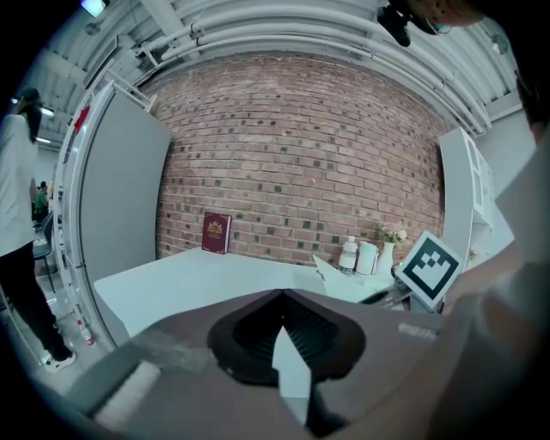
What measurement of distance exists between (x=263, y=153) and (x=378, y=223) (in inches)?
31.33

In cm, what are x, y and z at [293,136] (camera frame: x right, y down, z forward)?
(8.4, -50.7, 66.9)

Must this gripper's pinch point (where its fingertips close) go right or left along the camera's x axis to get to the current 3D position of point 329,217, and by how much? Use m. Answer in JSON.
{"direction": "right", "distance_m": 0.270}

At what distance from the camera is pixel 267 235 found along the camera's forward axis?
2.314 feet

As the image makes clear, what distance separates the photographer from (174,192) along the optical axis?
72.3 cm

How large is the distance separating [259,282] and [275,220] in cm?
34.3

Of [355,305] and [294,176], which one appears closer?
[355,305]

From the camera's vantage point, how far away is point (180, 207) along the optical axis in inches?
28.56

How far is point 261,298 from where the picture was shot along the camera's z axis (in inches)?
3.23

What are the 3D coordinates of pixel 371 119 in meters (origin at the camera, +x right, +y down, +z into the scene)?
(0.635, -0.717, 0.630)

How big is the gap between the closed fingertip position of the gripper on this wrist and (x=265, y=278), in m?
0.424

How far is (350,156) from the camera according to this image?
658mm

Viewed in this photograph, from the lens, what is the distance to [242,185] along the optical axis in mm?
698

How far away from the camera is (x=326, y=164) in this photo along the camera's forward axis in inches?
26.34

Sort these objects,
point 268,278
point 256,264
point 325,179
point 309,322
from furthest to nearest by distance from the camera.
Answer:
point 325,179, point 256,264, point 268,278, point 309,322

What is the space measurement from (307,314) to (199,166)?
92.1 centimetres

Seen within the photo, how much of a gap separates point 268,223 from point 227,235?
9.33 inches

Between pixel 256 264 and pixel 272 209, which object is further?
pixel 272 209

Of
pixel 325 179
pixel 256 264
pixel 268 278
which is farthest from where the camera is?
pixel 325 179

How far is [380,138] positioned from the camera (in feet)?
2.087

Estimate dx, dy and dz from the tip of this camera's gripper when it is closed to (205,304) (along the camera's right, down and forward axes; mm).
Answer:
(-201, 162, 171)

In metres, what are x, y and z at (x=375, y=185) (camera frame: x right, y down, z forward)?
(0.584, -0.229, 0.658)

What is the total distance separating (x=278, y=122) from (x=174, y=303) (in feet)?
3.135

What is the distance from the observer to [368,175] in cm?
65.8

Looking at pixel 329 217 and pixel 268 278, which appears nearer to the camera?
pixel 268 278

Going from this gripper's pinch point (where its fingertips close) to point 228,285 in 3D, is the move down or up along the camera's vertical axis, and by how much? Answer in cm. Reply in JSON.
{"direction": "down", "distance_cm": 15.8}

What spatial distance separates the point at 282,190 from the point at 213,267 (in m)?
0.509
